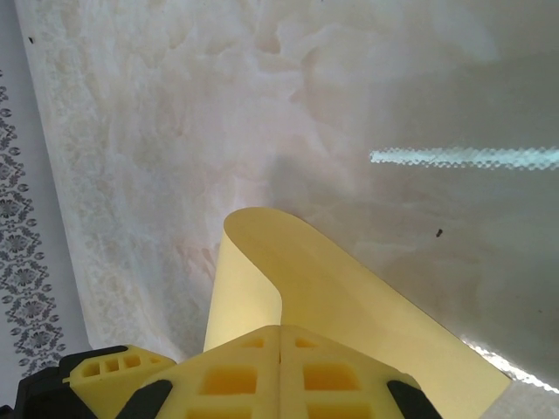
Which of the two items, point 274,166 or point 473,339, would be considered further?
point 274,166

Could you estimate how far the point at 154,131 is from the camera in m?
0.212

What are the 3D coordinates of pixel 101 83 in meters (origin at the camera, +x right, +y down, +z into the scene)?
(-0.141, -0.103, 0.269)

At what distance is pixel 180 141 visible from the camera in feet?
0.618

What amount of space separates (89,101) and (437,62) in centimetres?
31.1

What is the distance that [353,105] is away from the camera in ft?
0.334

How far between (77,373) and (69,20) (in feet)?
0.958

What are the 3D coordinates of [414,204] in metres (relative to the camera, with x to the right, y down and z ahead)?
(0.037, -0.002, 0.094)

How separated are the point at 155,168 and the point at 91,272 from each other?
31.2cm

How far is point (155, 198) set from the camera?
0.763 ft

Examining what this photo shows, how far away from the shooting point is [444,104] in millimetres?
83

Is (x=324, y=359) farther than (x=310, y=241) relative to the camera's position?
No

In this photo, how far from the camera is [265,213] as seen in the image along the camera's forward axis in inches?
5.09

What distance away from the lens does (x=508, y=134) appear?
0.243 ft

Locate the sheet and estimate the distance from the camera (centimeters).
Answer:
[349,305], 10.4 centimeters

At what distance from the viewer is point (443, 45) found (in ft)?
0.263

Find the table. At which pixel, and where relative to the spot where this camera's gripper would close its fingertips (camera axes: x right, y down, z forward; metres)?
(349, 87), offset (0.020, -0.073, 0.008)

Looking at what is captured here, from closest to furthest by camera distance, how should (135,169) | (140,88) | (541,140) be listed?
(541,140) → (140,88) → (135,169)

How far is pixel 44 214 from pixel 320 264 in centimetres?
61.2
